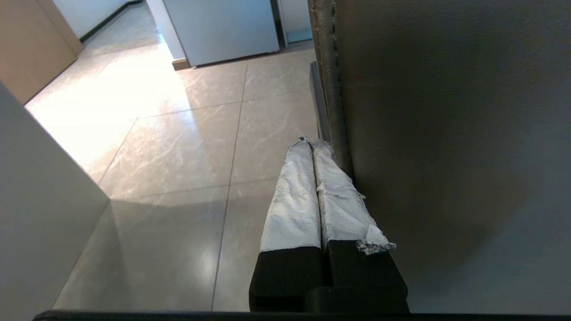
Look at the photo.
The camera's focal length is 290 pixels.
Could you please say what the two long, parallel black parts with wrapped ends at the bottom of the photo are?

They appear to be the fingers of the gripper.

Looking at this photo, what's the depth of pixel 204,166, in meters? A rough figure will do.

1.3 m

How far apart, point to point, are the tiled floor @ 188,134 and pixel 204,166, in meters? A rough figure will do.

0.3 m

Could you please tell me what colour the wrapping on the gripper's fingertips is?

The wrapping on the fingertips is white or silvery.

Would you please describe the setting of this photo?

It is an indoor space with a shiny, light-coloured tiled floor.

